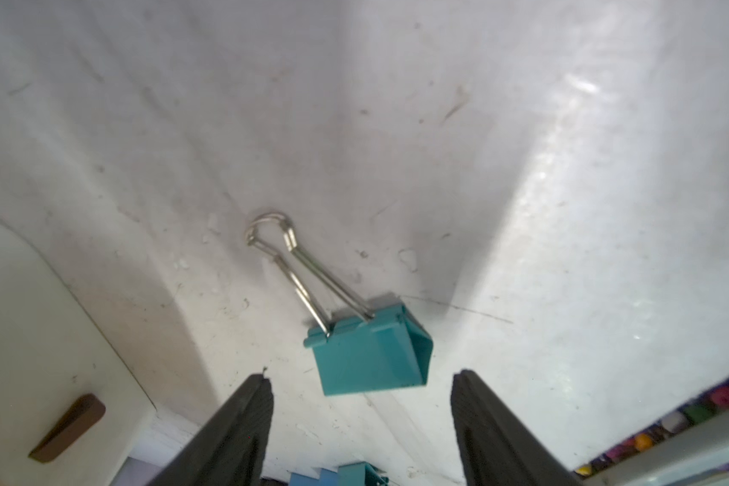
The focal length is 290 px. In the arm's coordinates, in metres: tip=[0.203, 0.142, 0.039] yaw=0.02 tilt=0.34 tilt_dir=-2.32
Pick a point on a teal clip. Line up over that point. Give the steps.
Teal clip: at (369, 351)
Where the gripper would land: (373, 330)
Offset right in the image: about -0.001 m
Offset up in the image: about -0.010 m
Image right, in the arm's axes = (cos(yaw), sin(yaw)) = (cos(0.02), sin(0.02)) = (1.000, 0.020)
Image up, in the arm's axes = (-sin(yaw), cos(yaw)) = (-0.020, 1.000)
Move = offset right * image right + offset up * image up = -0.001 * (1.000, 0.020) + (-0.010) * (-0.020, 1.000) = (-0.001, -0.010) m
New position = tip + move = (0.203, 0.142) + (-0.001, -0.010) = (0.202, 0.132) m
Distance to move = sqrt((-0.001)^2 + (-0.010)^2) = 0.010 m
Lined up already (within 0.02 m)? 0.010 < 0.02, so yes
